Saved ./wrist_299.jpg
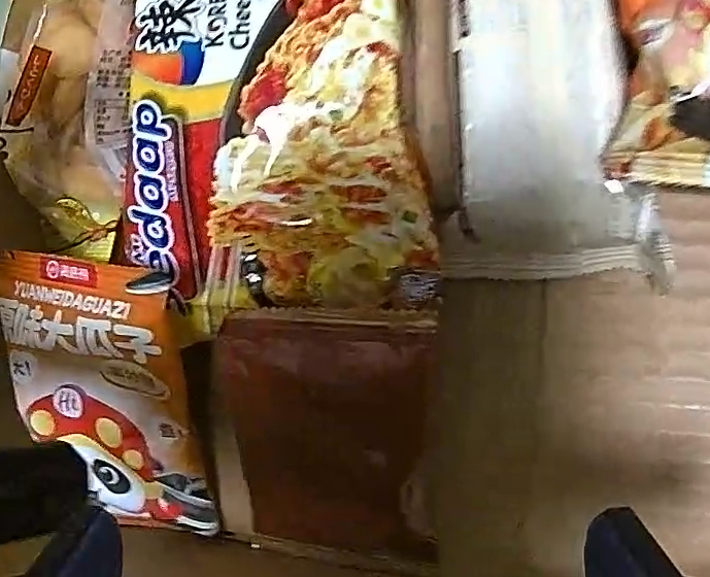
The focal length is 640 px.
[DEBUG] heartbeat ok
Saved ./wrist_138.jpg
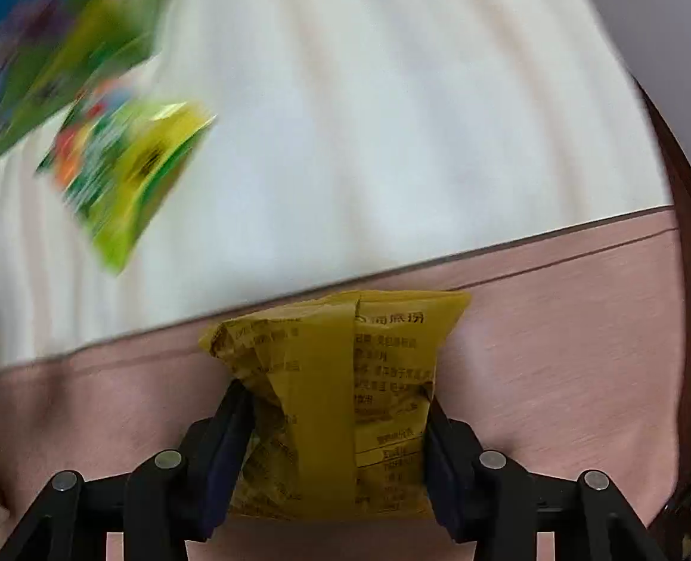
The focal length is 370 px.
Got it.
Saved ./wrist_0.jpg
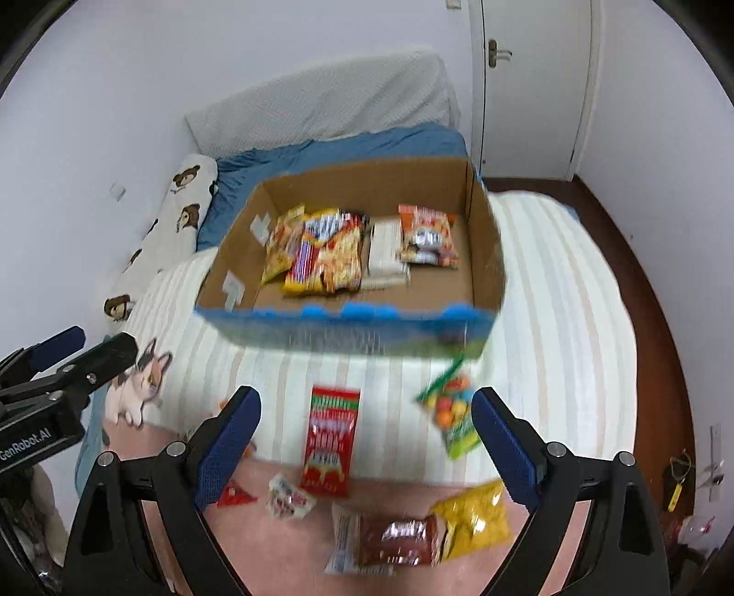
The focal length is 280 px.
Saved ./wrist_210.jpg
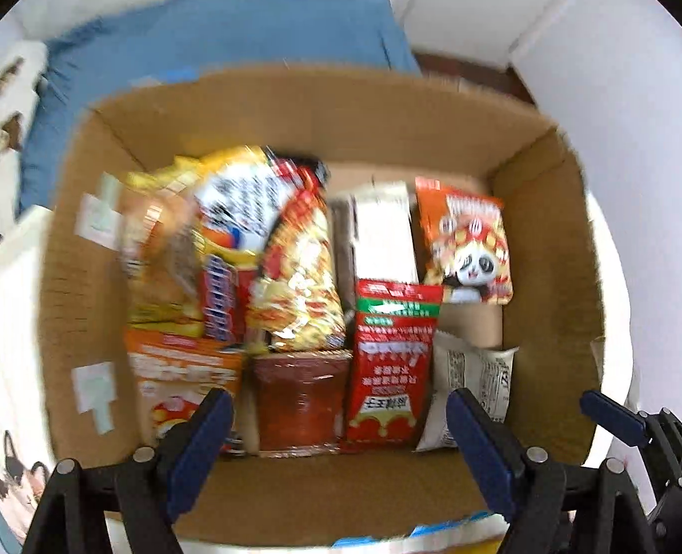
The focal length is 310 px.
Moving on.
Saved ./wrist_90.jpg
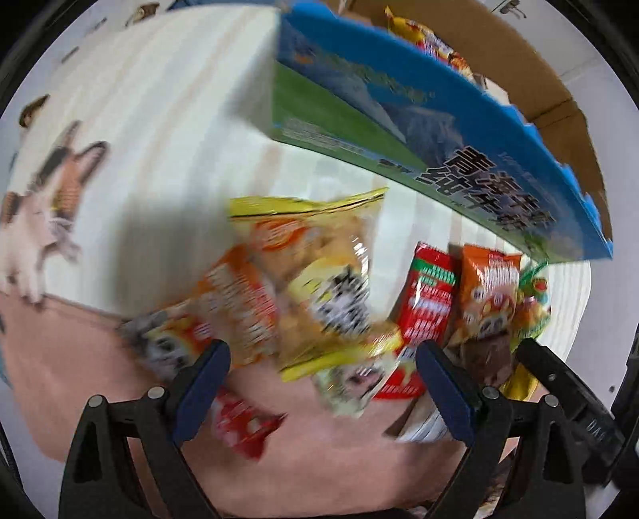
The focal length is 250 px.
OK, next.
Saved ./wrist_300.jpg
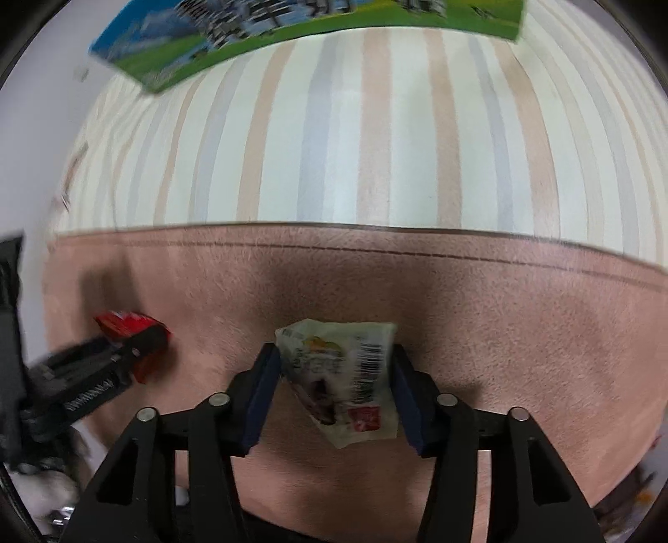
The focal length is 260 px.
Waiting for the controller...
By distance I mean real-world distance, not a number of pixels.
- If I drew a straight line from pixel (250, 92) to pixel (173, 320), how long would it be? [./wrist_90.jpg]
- 170 mm.
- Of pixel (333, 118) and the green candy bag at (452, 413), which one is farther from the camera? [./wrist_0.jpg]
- Pixel (333, 118).
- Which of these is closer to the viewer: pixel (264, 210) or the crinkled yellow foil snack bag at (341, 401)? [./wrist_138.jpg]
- The crinkled yellow foil snack bag at (341, 401).
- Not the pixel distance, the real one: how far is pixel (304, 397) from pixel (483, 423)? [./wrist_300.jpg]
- 83 mm.
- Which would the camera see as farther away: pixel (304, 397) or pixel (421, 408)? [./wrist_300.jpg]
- Pixel (304, 397).
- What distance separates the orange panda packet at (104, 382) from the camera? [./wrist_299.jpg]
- 192 mm.
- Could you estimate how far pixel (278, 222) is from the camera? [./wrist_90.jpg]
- 142 mm.
